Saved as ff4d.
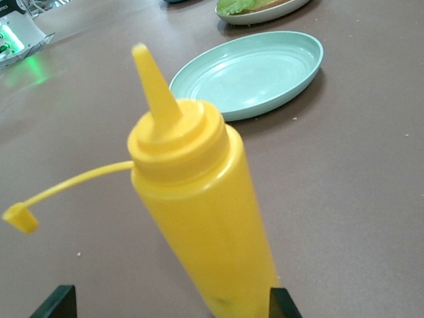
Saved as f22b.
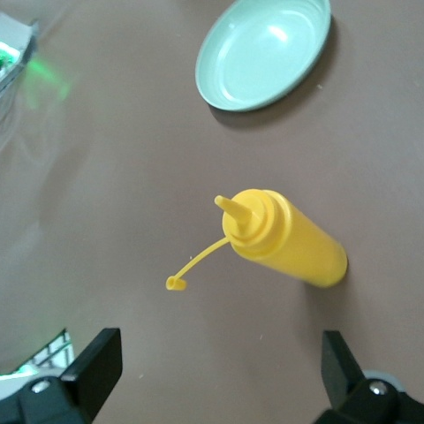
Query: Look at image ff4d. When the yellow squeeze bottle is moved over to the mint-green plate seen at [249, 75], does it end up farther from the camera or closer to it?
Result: Farther
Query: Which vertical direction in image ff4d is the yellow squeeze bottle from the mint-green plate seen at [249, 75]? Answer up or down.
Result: Down
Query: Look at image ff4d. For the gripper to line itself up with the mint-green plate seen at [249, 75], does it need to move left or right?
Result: Right
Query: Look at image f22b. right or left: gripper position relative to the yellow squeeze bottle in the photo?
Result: Left
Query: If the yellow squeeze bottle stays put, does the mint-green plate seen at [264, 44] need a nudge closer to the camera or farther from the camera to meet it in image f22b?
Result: Closer
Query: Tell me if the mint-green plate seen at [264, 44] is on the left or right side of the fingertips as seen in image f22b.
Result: Right
